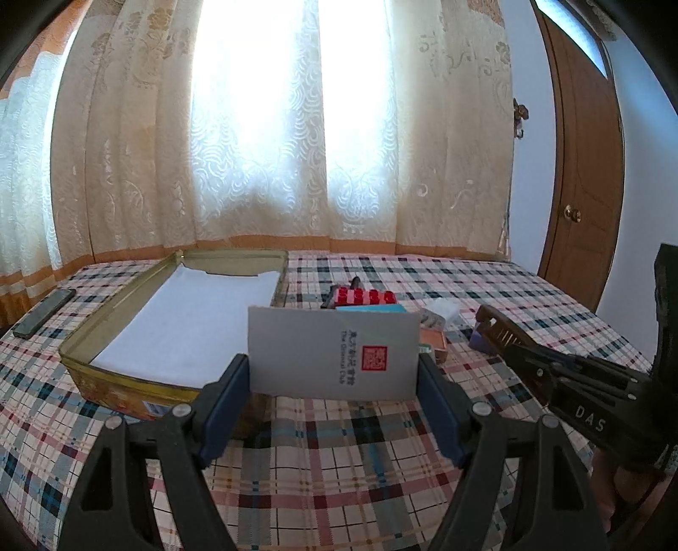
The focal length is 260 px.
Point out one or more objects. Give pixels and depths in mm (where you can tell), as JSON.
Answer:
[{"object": "wooden door", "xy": [581, 190]}, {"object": "red seal", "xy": [374, 358], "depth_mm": 107}, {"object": "open gold tin", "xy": [126, 381], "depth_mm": 127}, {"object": "dark phone", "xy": [43, 313]}]

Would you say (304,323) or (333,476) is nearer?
(304,323)

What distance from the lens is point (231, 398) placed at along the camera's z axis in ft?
0.284

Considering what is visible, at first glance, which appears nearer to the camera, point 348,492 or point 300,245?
point 348,492

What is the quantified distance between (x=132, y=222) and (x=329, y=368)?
574 millimetres

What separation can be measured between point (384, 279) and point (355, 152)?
0.817ft

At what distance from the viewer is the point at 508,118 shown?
0.412 m

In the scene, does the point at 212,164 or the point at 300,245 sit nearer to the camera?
the point at 212,164

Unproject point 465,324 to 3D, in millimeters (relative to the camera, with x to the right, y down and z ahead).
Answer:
(179, 46, 313)

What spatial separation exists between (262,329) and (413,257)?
1.639ft

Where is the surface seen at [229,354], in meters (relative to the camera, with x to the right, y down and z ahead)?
(-0.097, 0.062, 0.230)

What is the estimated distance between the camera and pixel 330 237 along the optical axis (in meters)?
0.535

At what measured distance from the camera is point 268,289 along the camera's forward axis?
0.357 meters

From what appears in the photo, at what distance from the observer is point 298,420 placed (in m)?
0.176

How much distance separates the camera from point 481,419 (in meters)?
0.065

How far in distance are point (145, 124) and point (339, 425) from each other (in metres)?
0.595

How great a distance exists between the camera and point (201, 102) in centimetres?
33.8

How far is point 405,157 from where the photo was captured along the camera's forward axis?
1.537ft
